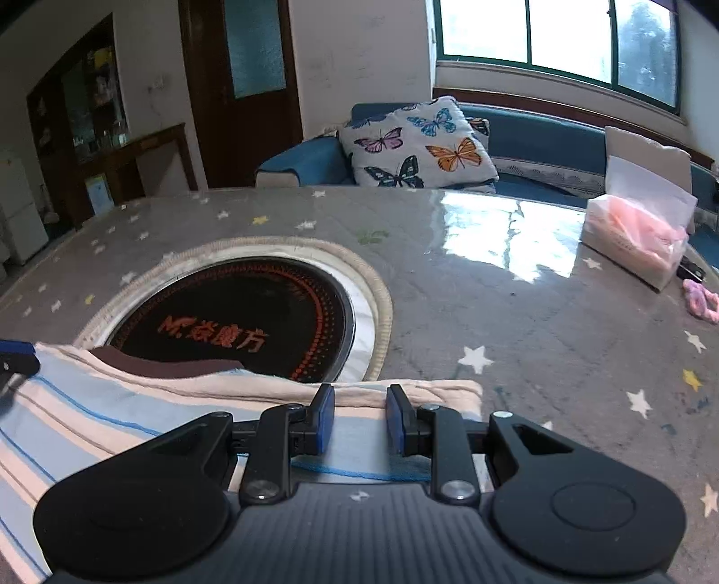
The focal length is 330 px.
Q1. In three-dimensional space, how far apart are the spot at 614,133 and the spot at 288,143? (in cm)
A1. about 204 centimetres

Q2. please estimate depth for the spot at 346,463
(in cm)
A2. about 15 centimetres

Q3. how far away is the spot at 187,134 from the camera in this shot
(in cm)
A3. about 204 centimetres

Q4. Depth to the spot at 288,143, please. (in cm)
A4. about 207 centimetres

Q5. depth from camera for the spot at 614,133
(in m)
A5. about 1.14 metres

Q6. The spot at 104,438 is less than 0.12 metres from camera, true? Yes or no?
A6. no

